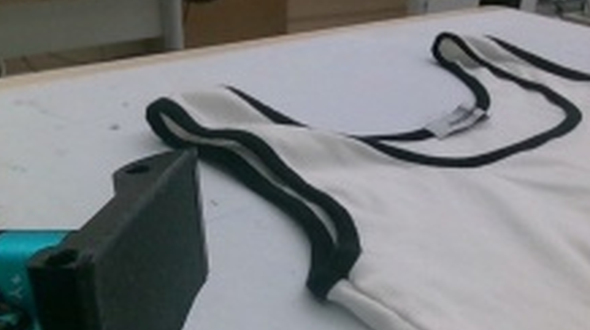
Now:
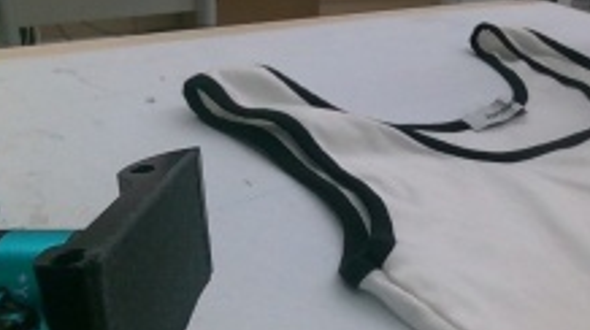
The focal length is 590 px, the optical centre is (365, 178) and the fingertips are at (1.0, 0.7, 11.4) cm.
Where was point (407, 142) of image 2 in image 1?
[371, 153]
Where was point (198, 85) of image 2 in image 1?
[161, 109]
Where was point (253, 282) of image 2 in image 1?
[221, 301]
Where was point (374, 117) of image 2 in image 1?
[338, 131]
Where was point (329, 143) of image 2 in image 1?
[294, 159]
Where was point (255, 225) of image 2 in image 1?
[222, 244]
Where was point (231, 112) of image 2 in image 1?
[195, 134]
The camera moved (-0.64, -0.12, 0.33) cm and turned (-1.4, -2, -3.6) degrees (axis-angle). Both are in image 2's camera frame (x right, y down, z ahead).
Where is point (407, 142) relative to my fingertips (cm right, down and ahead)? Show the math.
Same point in image 1: (371, 153)
Lens distortion: small
Corrected for the turn = (371, 153) rotated by (1.4, 2, 3.6) degrees = (394, 140)
Disparity in x = 394 − 407 = -13 px
Pixels from centre = 394 − 365 = 29 px
Depth = (focal length × move right − pixels from centre × move ahead) / disparity = (590 × (-0.64) − 29 × 0.33) / (-13) = (-377.6 − 9.57) / (-13) = -387.17 / (-13) = 29.8 cm
Right of the camera = (x − centre x) × depth / focal length = (407 − 365) × 29.8 / 590 = 2.1 cm
Down from the camera = (y − centre y) × depth / focal length = (142 − 178) × 29.8 / 590 = -1.8 cm
From the fingertips = (right, down, depth) − fingertips = (2.1, -1.8, 29.8) − (1.0, 0.7, 11.4) = (1.1, -2.5, 18.4) cm
Would the fingertips close on that exact spot? no
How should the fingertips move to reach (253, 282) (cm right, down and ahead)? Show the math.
Same point in image 1: (221, 301)
Lens distortion: small
Corrected for the turn = (221, 301) rotated by (1.4, 2, 3.6) degrees = (236, 277)
Disparity in x = 236 − 253 = -17 px
Pixels from centre = 236 − 365 = -129 px
Depth = (focal length × move right − pixels from centre × move ahead) / disparity = (590 × (-0.64) − (-129) × 0.33) / (-17) = (-377.6 − (-42.57)) / (-17) = -335.03 / (-17) = 19.7 cm
Right of the camera = (x − centre x) × depth / focal length = (253 − 365) × 19.7 / 590 = -3.7 cm
Down from the camera = (y − centre y) × depth / focal length = (282 − 178) × 19.7 / 590 = 3.5 cm
From the fingertips = (right, down, depth) − fingertips = (-3.7, 3.5, 19.7) − (1.0, 0.7, 11.4) = (-4.7, 2.8, 8.3) cm
Would the fingertips close on that exact spot? no
